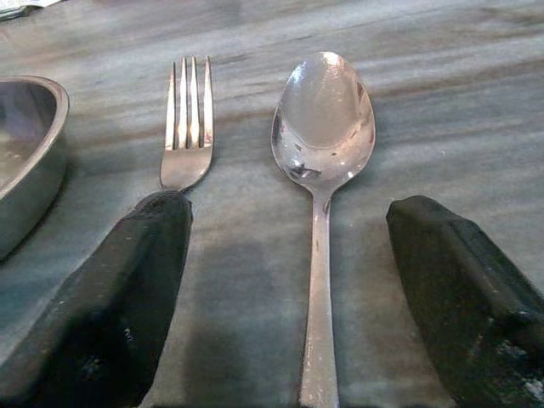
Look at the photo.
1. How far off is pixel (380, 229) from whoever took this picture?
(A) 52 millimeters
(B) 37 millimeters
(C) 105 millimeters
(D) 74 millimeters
C
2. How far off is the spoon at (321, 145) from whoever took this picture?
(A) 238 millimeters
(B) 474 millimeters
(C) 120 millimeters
C
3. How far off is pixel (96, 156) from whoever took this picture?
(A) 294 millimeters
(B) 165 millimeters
B
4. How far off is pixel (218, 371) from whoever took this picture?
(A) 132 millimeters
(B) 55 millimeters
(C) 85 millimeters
C
